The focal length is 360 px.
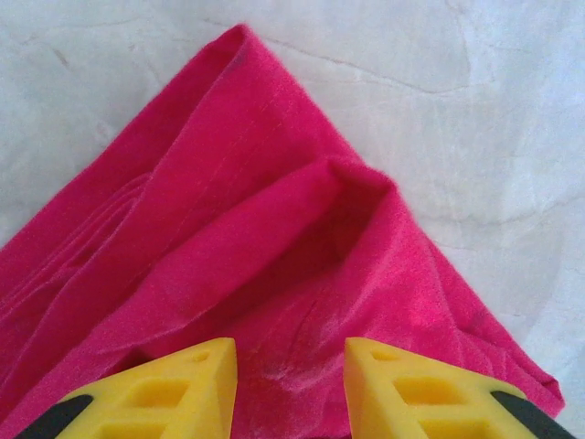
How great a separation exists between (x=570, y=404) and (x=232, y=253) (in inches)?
16.52

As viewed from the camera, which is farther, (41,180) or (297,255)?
(297,255)

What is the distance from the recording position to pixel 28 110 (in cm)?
9.2

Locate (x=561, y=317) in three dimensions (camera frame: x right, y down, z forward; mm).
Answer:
(218, 77, 282)

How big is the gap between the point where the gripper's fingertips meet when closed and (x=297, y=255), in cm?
4.2

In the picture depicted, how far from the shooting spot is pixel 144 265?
0.108 meters

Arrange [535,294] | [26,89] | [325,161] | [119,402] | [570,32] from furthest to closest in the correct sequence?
1. [535,294]
2. [570,32]
3. [325,161]
4. [26,89]
5. [119,402]

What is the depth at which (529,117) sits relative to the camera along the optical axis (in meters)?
0.187

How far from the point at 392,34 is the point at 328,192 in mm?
67

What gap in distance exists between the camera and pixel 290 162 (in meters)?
0.119

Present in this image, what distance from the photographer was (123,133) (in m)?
0.102

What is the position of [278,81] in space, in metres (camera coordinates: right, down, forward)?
(-0.003, -0.043, 0.112)

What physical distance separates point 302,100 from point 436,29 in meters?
0.072

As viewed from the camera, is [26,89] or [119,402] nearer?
[119,402]

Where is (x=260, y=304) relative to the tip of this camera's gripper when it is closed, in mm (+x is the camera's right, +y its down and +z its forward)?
(-10, -6, 34)

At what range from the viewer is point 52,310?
100mm

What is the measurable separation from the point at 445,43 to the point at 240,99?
0.313 feet

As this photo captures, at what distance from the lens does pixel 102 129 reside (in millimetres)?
101

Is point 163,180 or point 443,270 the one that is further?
point 443,270

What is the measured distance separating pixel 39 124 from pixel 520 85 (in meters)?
0.203

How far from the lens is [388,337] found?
0.147 metres

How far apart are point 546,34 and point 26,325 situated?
0.802 feet

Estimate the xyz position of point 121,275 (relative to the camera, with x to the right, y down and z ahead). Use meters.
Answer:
(-0.049, 0.016, 0.105)

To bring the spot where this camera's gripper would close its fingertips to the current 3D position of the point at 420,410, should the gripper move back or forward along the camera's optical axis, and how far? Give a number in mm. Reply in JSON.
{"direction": "back", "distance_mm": 34}

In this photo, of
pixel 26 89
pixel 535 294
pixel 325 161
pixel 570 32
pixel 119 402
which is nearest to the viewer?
pixel 119 402

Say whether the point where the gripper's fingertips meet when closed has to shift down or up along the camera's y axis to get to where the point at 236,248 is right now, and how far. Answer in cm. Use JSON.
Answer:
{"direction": "up", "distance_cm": 2.6}

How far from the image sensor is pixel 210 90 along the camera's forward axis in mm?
106
